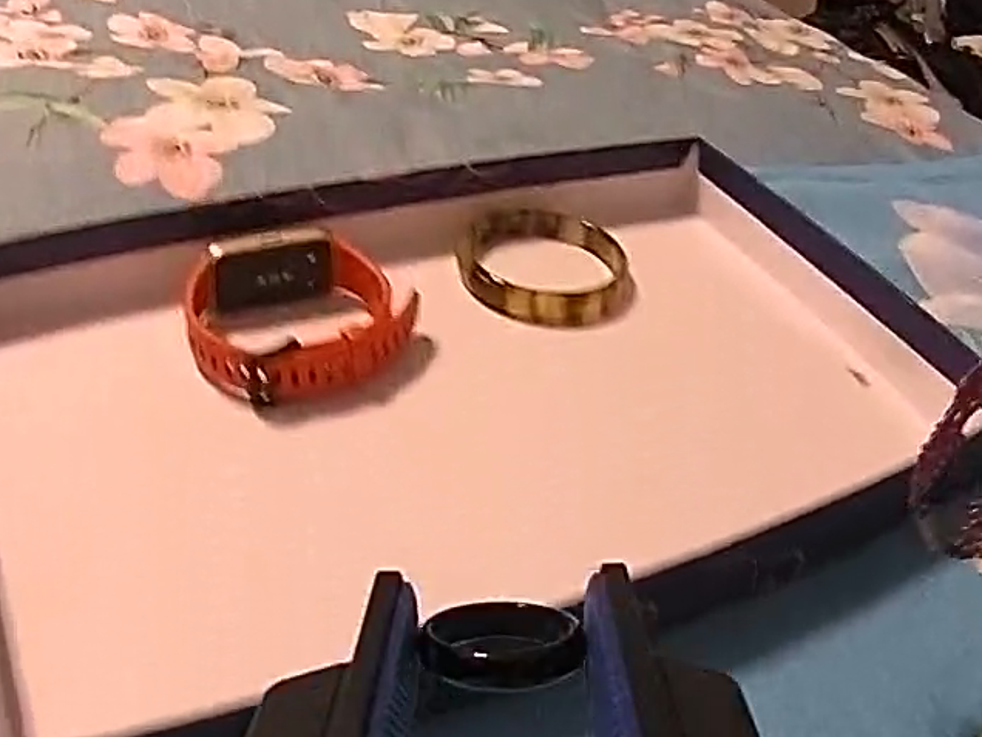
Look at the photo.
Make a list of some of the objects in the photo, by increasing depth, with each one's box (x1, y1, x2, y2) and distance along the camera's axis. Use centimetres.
- red smartwatch: [184, 227, 418, 409]; 30.8 cm
- brown bangle bracelet: [457, 209, 630, 328]; 31.9 cm

